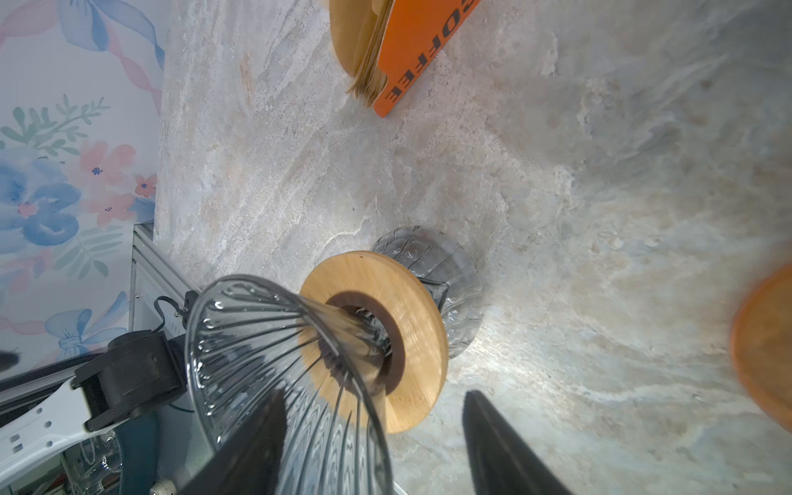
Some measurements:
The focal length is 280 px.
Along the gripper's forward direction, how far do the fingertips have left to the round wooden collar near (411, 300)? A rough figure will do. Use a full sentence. Moving straight along its axis, the tool tip reaches the level of the round wooden collar after 2 inches.
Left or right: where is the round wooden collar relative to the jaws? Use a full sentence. Relative to the gripper, the round wooden collar is on the right.
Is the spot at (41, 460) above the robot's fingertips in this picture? No.
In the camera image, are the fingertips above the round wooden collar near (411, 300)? No.
